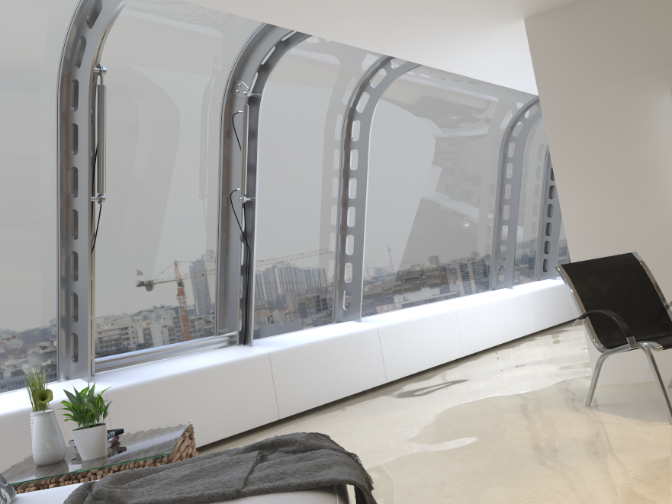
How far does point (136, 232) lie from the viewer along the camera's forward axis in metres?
5.30

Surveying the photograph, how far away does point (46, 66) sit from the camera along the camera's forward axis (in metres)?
4.58

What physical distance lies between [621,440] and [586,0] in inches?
130

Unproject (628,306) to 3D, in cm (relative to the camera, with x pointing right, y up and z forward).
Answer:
(193, -36, 447)

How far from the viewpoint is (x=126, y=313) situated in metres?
5.30

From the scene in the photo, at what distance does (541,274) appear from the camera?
36.2 feet

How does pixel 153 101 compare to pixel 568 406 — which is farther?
pixel 153 101

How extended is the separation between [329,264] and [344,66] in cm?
200

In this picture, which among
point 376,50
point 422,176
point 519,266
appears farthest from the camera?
point 519,266

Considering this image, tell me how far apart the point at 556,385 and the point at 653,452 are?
2222mm

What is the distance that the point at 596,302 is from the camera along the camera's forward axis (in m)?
4.45

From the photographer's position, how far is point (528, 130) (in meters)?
9.42

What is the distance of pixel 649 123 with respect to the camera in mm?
4931

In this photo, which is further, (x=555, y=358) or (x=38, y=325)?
(x=555, y=358)

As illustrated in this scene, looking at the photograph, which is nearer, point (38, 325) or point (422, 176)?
point (38, 325)

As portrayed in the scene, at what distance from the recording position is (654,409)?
410 centimetres

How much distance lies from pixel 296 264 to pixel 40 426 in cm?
365

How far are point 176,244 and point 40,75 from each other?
5.47 ft

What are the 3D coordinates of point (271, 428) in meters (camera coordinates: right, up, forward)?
(-0.54, -1.49, 5.67)

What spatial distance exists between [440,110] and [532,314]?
3.34 meters

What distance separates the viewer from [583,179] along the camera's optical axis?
5151 mm

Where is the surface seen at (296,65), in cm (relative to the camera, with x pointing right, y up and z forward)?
(-36, 168, 611)

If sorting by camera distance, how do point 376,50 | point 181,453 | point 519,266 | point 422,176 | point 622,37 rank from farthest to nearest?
1. point 519,266
2. point 422,176
3. point 376,50
4. point 622,37
5. point 181,453
